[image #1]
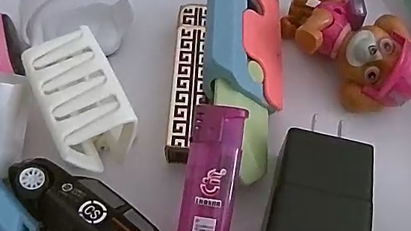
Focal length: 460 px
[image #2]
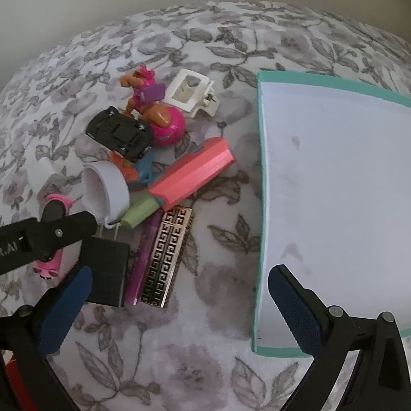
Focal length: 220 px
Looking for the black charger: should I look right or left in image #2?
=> left
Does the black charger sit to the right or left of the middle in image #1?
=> right
